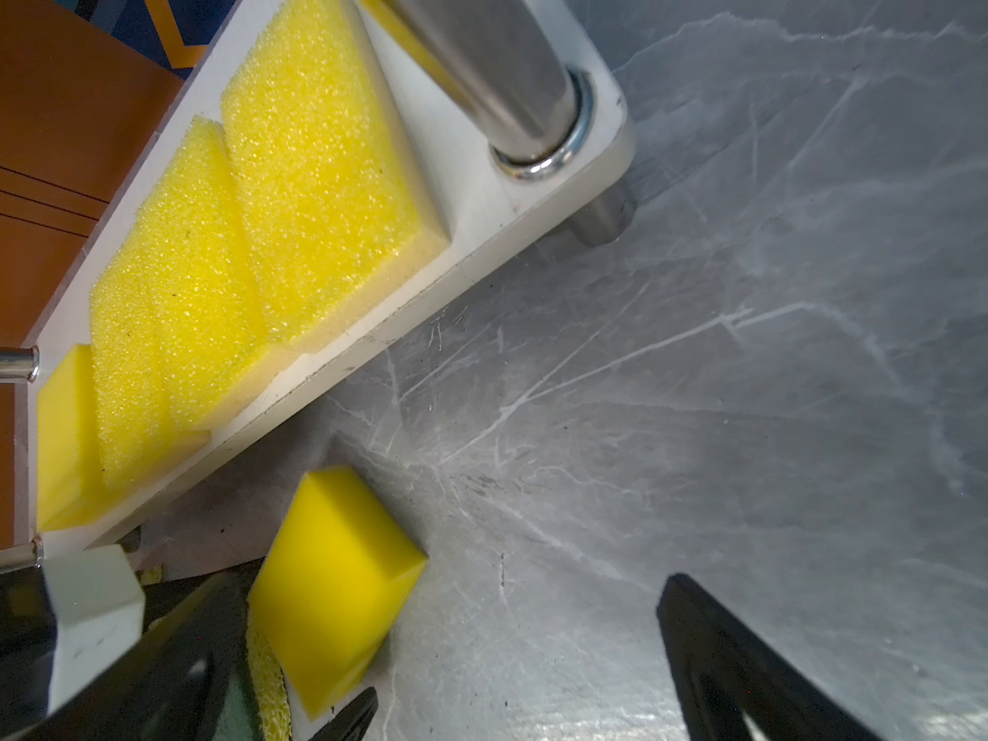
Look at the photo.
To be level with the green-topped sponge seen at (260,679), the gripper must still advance 8cm.
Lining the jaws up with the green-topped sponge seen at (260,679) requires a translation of 11cm to the left and 18cm down.
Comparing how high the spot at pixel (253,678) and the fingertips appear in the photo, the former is lower.
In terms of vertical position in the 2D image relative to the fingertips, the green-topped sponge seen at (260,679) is further down.
